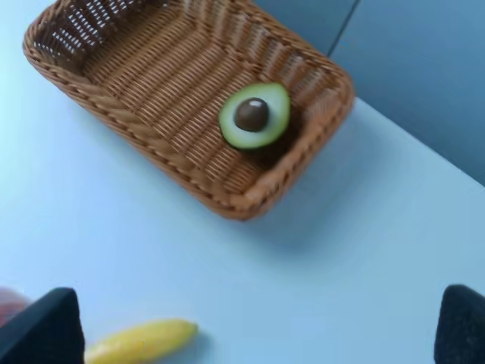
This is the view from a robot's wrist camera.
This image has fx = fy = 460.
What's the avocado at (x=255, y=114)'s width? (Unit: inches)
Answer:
2.8in
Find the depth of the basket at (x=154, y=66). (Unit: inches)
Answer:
20.0in
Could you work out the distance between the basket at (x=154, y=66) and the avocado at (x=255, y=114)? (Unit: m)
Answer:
0.141m
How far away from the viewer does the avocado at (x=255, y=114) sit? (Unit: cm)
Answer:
44.5cm
